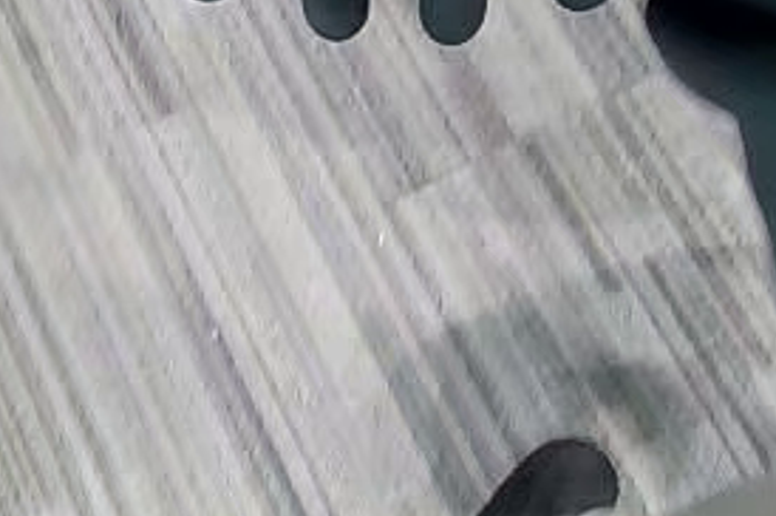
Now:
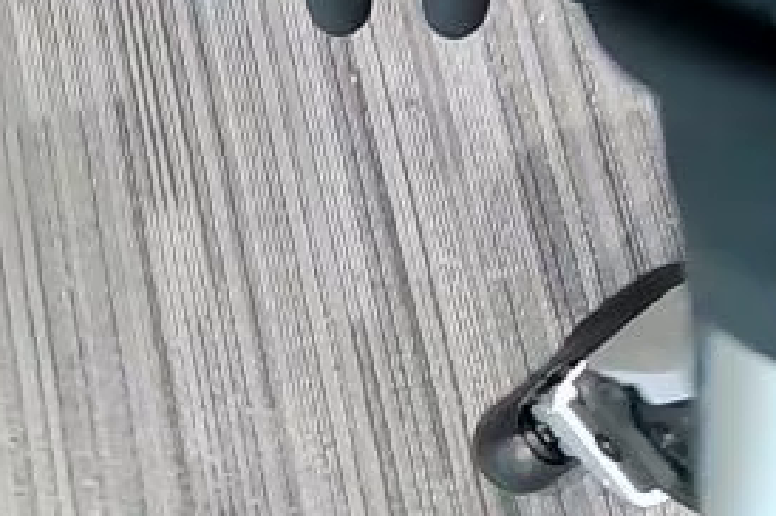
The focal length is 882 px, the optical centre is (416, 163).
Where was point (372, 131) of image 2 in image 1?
[245, 380]
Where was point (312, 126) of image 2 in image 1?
[183, 388]
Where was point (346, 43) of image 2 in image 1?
[202, 298]
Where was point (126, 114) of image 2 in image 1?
out of view
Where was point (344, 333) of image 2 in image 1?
out of view
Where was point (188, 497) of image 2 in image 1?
out of view
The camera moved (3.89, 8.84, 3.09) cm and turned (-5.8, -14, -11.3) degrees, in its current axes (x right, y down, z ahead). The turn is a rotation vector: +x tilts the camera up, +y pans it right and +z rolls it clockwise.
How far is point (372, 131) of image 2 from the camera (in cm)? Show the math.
Same point in image 1: (245, 380)
Lens distortion: small
Without the rotation = (245, 380) rotated by (5.8, 14, 11.3) degrees = (434, 269)
Disparity in y = 269 − 131 = 138 px
Pixels from centre = 269 − 163 = 106 px
Depth = (focal length × move down − pixels from centre × move ahead) ÷ disparity = (882 × 8.84 − 106 × 3.09) ÷ 138 = (7796.88 − 327.54) ÷ 138 = 7469.34 ÷ 138 = 54.1 cm
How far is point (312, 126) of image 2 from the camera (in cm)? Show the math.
Same point in image 1: (183, 388)
Lens distortion: small
Without the rotation = (183, 388) rotated by (5.8, 14, 11.3) degrees = (376, 262)
Disparity in y = 262 − 126 = 136 px
Pixels from centre = 262 − 163 = 99 px
Depth = (focal length × move down − pixels from centre × move ahead) ÷ disparity = (882 × 8.84 − 99 × 3.09) ÷ 136 = (7796.88 − 305.91) ÷ 136 = 7490.97 ÷ 136 = 55.1 cm
